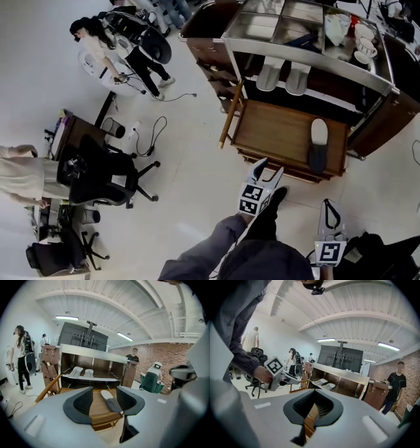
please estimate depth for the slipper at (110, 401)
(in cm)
Approximately 36cm.
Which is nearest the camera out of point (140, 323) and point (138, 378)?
Point (140, 323).
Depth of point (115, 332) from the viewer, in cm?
Approximately 305cm.
